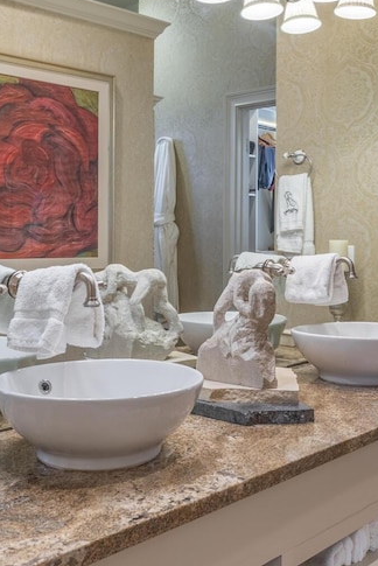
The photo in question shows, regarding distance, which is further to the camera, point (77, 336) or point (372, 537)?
point (372, 537)

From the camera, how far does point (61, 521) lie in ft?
3.43

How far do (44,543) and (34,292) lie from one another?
0.53 m

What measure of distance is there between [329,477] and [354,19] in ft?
5.78

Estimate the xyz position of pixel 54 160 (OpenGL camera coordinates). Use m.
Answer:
(-0.31, 0.29, -1.65)

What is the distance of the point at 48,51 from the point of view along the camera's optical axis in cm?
159

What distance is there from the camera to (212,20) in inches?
78.2

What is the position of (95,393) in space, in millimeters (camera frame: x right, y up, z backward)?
(-193, -226, -1489)

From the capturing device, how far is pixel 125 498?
1.13 meters

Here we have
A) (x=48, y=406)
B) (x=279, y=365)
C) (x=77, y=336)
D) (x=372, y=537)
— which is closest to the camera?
(x=48, y=406)

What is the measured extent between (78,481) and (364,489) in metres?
0.68

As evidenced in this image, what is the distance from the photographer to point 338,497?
1.49m

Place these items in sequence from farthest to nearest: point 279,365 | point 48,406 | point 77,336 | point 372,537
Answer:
point 279,365
point 372,537
point 77,336
point 48,406

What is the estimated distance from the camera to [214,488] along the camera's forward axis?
1.18 m

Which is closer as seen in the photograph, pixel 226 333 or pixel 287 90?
pixel 226 333

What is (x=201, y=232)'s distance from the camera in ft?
6.51

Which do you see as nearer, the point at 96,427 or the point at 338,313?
the point at 96,427

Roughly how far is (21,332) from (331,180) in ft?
4.87

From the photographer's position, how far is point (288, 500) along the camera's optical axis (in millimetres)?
1361

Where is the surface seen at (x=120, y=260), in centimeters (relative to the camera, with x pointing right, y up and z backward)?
(-17, 6, -178)

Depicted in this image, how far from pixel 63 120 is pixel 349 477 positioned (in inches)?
39.9

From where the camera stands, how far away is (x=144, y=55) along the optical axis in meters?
1.79

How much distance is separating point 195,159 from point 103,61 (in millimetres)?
377
